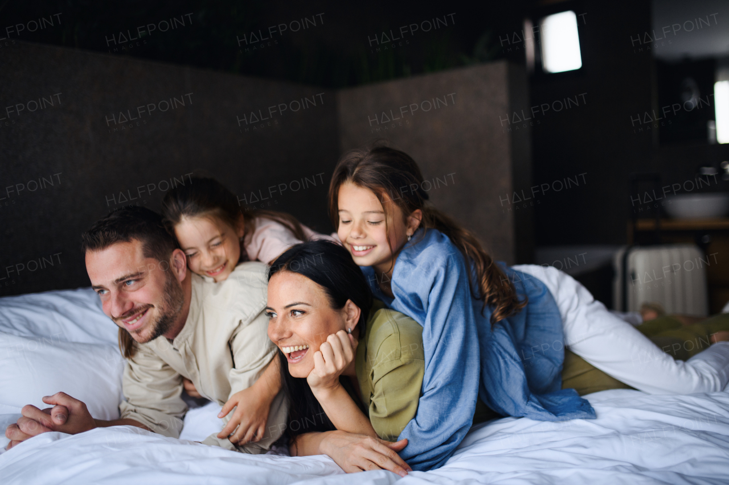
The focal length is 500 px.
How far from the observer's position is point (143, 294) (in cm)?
135

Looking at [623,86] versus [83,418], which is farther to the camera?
[623,86]

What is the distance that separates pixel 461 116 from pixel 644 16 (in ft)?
8.18

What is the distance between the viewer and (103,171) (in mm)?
2215

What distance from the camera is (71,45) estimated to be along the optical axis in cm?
228

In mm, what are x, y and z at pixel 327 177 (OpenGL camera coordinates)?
(-264, 459, -3527)

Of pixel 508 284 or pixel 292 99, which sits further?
pixel 292 99

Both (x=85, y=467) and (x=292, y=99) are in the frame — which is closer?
(x=85, y=467)

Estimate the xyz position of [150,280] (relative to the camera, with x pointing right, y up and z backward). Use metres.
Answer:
(-0.59, -0.10, -1.37)

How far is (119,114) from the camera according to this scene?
89.4 inches

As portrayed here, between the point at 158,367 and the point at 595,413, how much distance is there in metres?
1.31

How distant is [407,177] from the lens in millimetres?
1540

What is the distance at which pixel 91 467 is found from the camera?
1.01 metres

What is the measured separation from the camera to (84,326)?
5.62 feet

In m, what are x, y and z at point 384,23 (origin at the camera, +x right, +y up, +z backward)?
(0.19, 2.11, -4.80)

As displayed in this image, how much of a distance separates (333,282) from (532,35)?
192 inches

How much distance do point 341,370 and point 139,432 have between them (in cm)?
53

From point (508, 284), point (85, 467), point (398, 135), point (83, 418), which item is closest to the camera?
point (85, 467)

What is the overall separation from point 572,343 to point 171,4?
269cm

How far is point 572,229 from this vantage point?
5.01 metres

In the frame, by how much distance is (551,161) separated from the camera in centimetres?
504

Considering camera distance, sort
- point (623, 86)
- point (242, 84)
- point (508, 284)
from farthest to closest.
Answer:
point (623, 86) > point (242, 84) > point (508, 284)

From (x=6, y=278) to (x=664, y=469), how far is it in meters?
2.24
